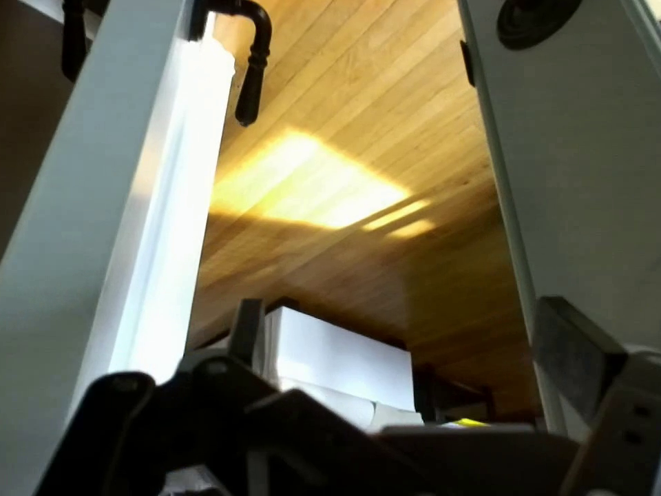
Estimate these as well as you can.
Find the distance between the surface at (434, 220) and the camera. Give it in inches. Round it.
Looks like 97 inches.
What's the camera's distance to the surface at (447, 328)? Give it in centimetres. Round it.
It's roughly 357 centimetres from the lens.
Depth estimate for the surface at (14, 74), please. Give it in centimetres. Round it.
134 centimetres or so.
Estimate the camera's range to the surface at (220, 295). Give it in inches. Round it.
About 128 inches from the camera.
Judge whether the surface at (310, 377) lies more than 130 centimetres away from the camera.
yes
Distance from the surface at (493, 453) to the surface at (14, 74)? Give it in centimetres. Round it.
About 161 centimetres apart.
